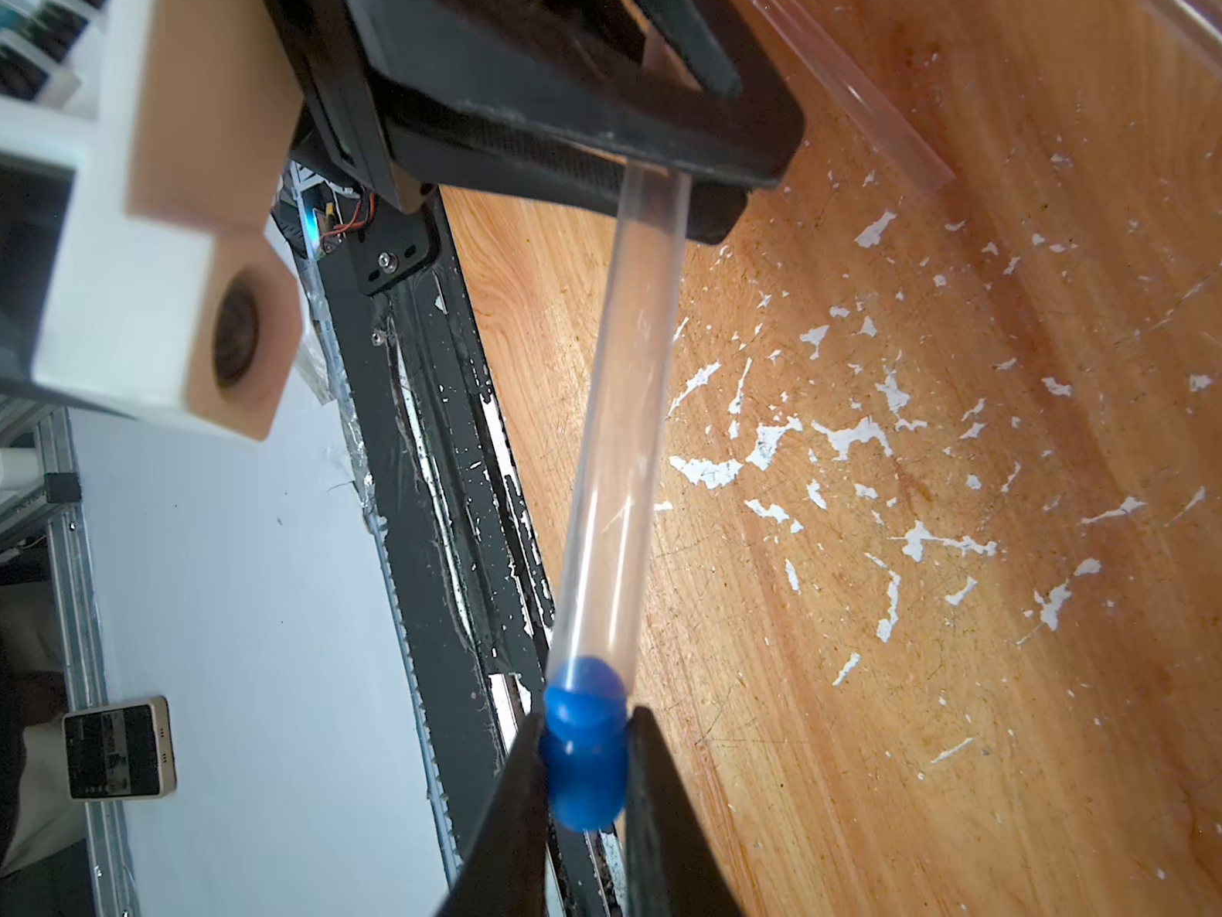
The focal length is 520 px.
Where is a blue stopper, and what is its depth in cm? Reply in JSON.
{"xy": [586, 744], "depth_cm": 8.1}
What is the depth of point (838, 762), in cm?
25.5
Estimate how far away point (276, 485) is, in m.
0.421
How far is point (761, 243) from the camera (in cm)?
27.8
